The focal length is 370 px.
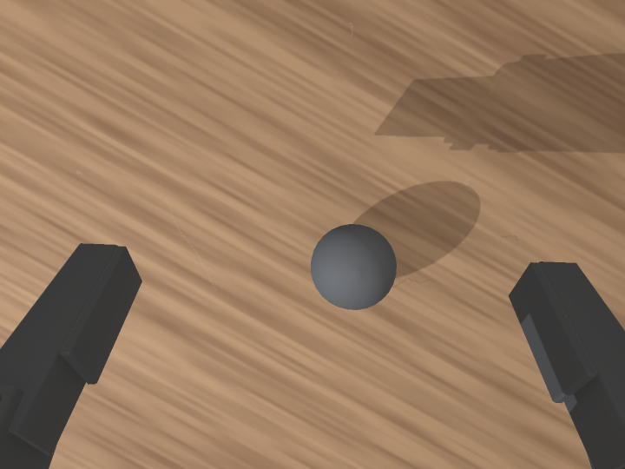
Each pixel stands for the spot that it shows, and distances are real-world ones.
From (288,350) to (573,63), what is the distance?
16.5 cm

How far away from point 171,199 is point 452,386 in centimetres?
14.3

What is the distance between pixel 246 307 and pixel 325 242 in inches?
1.98

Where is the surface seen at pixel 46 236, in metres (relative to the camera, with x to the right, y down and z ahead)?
(-0.112, 0.001, 0.157)

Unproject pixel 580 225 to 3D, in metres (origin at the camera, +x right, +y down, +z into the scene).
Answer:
(0.111, -0.004, 0.154)

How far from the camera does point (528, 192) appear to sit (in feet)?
0.504

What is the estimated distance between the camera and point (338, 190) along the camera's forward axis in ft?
0.507

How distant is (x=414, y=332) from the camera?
0.158m

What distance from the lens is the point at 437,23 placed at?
0.150m

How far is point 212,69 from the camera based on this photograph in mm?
152

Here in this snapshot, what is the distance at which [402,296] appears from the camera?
157 millimetres

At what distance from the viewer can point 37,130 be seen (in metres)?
0.154

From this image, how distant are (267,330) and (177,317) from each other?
0.039 metres

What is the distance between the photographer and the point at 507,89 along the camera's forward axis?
0.496 ft
